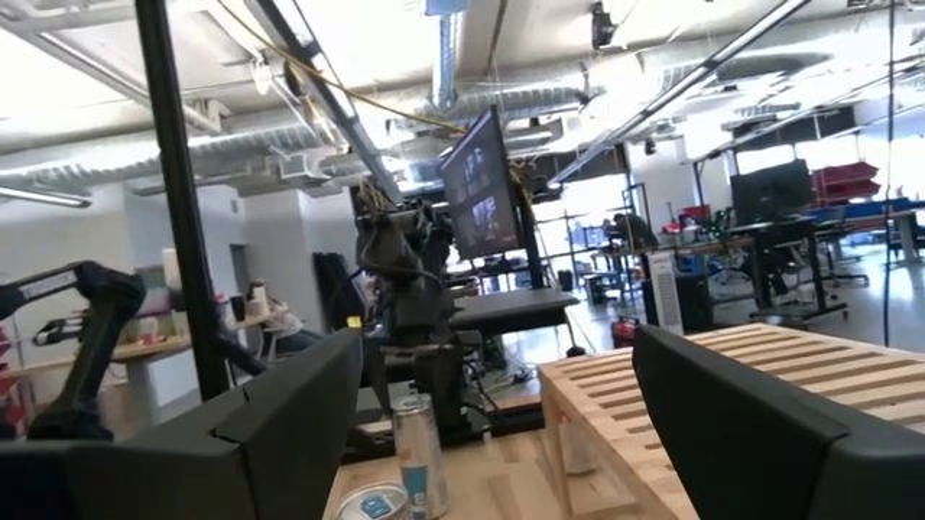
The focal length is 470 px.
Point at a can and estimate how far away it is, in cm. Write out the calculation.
Location: (419, 454)
Opposite edges: (399, 461), (440, 453)
Size in pixels = √((440 − 399)² + (461 − 453)²) = 42 px
Physical size ≈ 4.9 cm
Distance from the camera = focal length × physical size ÷ size in pixels = 470 × 4.9 ÷ 42 = 54.8 cm
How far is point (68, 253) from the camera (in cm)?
447.9
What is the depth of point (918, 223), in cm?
450.4
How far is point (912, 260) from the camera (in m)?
4.501
